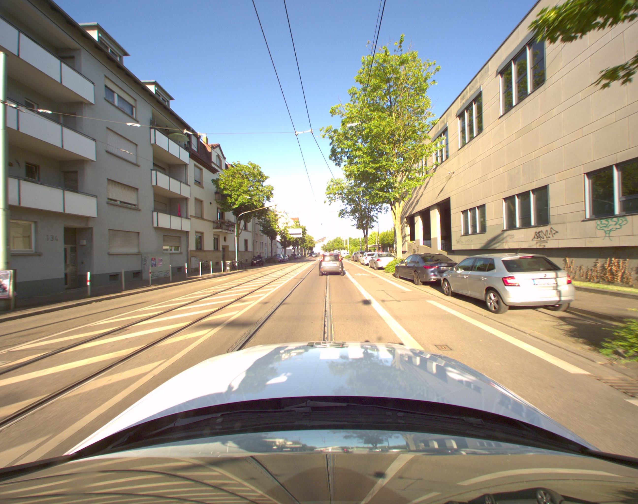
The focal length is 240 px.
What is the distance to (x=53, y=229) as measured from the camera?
34.6ft

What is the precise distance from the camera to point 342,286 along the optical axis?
10414 millimetres

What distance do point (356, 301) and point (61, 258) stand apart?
44.0 feet

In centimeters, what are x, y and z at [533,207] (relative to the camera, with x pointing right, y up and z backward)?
(944, 192, -1072)

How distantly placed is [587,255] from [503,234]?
13.2 feet

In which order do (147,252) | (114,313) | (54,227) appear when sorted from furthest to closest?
(147,252) → (54,227) → (114,313)

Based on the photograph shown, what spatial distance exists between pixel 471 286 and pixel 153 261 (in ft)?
58.7

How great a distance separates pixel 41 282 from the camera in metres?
10.1

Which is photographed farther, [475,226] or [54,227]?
[475,226]

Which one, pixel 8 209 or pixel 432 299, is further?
pixel 8 209

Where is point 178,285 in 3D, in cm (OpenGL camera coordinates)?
(-825, -197, -1359)

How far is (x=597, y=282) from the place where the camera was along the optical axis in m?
8.33

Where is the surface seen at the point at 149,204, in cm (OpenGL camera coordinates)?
(-1192, 309, -1636)

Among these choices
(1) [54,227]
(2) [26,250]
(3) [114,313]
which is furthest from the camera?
(1) [54,227]

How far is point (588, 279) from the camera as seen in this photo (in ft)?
28.3

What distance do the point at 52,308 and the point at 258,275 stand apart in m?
10.6

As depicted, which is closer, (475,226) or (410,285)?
(410,285)

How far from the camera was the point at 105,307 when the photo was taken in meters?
8.00

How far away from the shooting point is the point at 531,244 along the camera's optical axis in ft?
35.5

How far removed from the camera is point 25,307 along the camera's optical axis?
784cm

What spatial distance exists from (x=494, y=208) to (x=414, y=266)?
6187mm

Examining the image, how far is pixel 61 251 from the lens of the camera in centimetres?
1082

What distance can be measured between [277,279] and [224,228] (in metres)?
17.1
